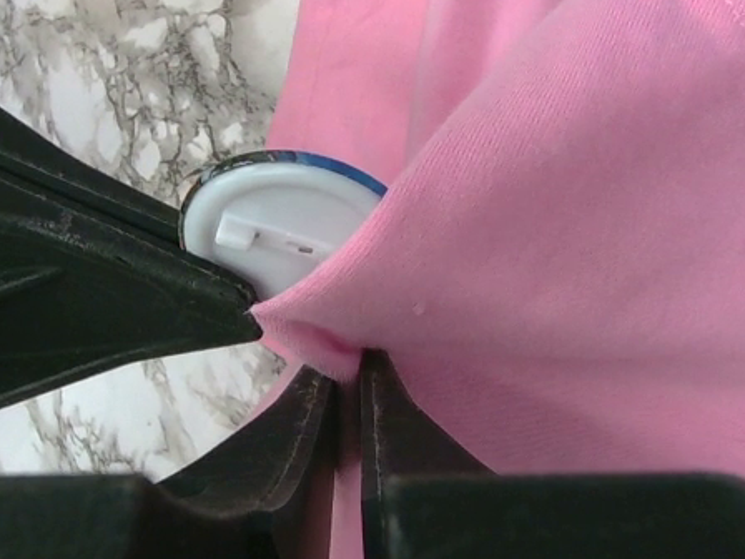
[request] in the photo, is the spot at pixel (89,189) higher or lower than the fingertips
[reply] Higher.
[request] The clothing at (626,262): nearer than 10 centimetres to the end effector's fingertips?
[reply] Yes.
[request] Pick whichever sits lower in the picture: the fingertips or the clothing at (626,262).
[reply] The fingertips.
